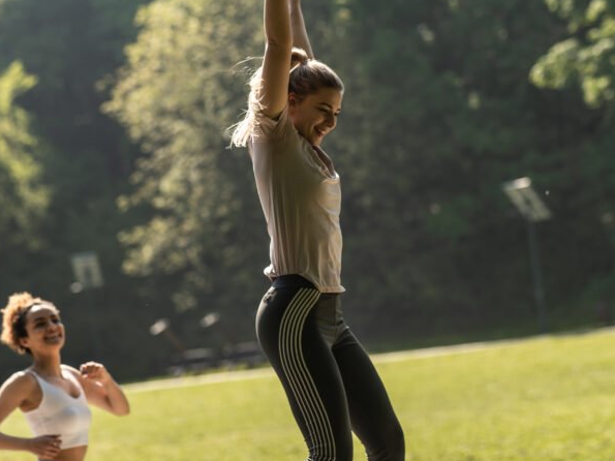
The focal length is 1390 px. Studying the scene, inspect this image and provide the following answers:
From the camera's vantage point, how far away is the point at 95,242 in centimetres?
4858

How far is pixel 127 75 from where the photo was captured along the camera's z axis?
50861mm

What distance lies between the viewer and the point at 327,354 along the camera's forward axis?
4.28 metres

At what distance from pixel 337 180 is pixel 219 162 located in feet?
131

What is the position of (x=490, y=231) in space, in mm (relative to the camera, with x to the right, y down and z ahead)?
(5972, 19, 45385)

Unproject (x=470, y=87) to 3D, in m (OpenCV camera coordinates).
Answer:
(5.40, -4.74, 46.09)

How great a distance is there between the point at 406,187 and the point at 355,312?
4.39 m

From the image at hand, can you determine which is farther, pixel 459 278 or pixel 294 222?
pixel 459 278

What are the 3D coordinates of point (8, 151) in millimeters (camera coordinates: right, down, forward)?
(-10003, -2648, 46346)

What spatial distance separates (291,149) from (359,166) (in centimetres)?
3960

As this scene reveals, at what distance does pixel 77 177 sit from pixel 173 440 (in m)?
34.4

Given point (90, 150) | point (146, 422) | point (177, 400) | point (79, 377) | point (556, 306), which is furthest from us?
point (90, 150)

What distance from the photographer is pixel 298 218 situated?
4.30m

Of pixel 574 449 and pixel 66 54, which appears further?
pixel 66 54

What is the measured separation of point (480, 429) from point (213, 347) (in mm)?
28079

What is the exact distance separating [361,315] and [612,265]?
319 inches

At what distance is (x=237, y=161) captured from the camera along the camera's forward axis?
44.3 meters

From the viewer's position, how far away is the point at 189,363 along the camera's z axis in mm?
38113

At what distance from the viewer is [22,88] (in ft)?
177

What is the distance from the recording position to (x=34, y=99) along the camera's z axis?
186 ft

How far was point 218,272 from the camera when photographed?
151 feet

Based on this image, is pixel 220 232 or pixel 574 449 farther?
pixel 220 232

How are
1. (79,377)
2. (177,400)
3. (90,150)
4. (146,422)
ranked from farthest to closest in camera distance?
(90,150), (177,400), (146,422), (79,377)
